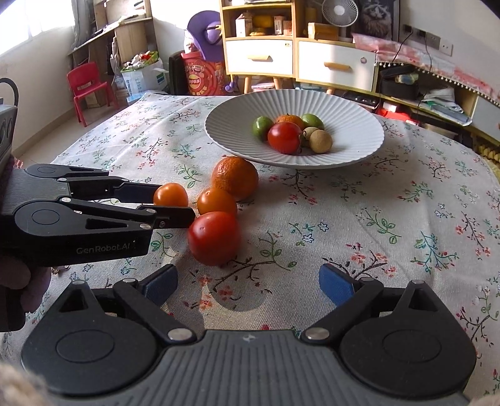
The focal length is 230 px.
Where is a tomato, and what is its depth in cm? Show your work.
Pixel: (214, 236)
Edge pixels: (214, 211), (214, 265)
Size in the image = 265 - 211 = 54 px
Physical size ~ 3.7 cm
Distance from the camera = focal length * physical size / size in the image = 230 * 3.7 / 54 = 15.8 cm
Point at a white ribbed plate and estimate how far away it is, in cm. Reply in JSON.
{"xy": [356, 133], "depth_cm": 24.1}
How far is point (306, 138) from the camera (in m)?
0.243
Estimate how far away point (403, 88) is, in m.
0.741
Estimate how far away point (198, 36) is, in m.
0.994
